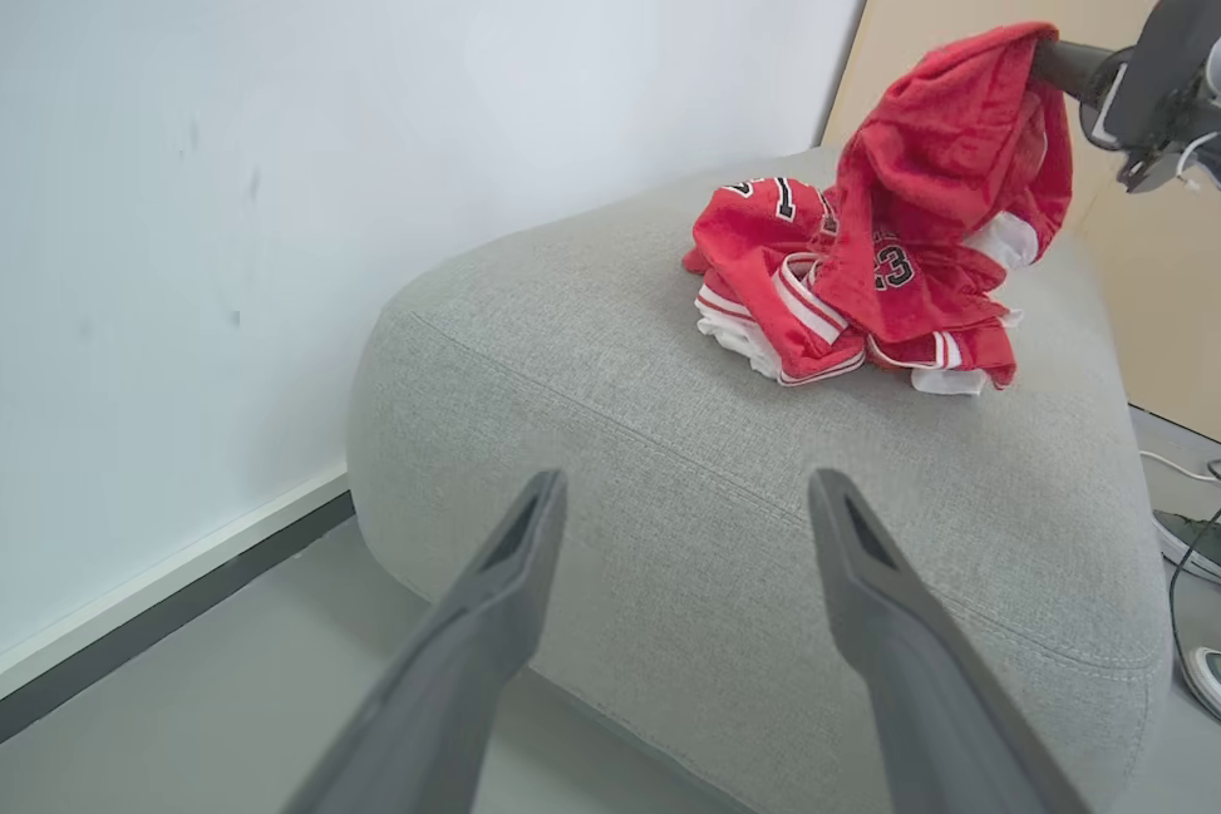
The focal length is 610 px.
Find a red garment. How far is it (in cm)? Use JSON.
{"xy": [945, 154], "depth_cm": 31.1}
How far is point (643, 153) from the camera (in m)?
0.796
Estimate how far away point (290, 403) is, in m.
0.494
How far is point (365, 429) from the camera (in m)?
0.399
